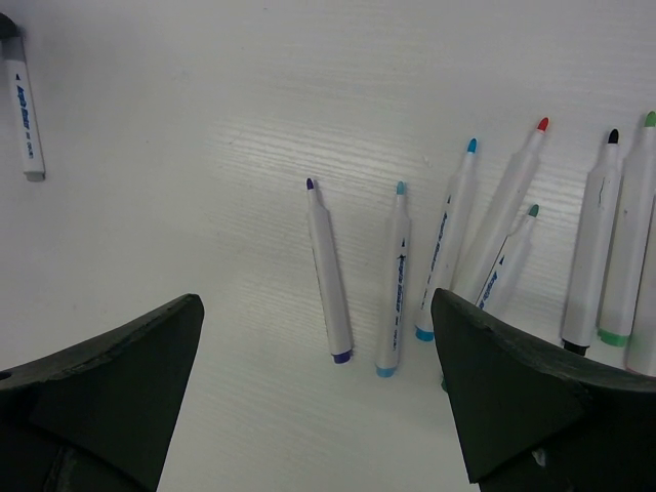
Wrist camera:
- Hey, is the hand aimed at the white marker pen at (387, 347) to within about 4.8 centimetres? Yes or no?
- No.
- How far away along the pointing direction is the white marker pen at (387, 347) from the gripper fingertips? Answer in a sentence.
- The forward distance from the fingertips along the tool axis to the white marker pen at (387, 347) is 2.5 centimetres.
